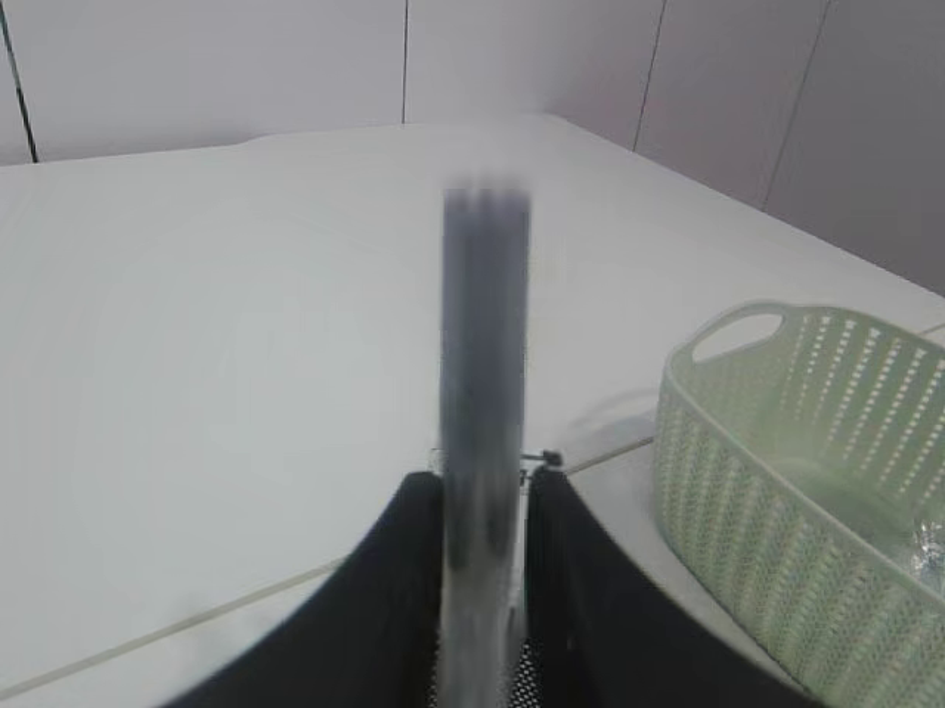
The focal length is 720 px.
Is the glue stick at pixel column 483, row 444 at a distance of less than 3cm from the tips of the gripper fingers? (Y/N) Y
